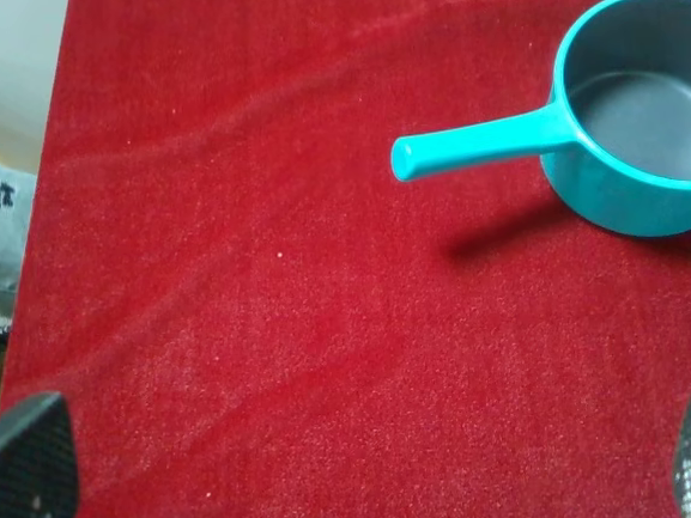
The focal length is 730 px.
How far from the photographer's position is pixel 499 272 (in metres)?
0.379

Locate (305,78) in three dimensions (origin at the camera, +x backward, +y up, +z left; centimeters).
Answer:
(-42.5, 10.6, 2.3)

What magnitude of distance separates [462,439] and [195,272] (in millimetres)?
160

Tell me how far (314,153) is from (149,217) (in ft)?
0.318

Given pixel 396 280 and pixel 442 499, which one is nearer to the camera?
pixel 442 499

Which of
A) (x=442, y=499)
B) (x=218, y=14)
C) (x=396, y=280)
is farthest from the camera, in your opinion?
(x=218, y=14)

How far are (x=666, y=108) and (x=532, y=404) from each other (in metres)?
0.184

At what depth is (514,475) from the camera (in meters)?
0.343

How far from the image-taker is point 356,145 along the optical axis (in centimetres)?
40.8

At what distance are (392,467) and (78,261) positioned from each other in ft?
0.640

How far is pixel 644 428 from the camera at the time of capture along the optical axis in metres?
0.348

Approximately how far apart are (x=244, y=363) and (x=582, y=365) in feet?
0.548

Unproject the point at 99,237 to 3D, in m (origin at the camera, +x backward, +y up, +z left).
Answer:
(-0.393, 0.012, 0.132)

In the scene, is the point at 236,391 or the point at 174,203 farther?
the point at 174,203

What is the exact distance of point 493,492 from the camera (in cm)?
34.0

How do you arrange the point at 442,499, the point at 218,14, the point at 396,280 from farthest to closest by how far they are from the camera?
1. the point at 218,14
2. the point at 396,280
3. the point at 442,499

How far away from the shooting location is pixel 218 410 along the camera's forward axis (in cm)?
35.8

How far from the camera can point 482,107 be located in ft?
1.357

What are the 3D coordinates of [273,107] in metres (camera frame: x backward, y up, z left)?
(-0.419, 0.087, 0.041)

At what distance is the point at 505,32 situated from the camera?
0.431 metres

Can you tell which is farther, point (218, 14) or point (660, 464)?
point (218, 14)

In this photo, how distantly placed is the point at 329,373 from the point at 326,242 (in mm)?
71

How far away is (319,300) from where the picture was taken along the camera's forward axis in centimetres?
37.6
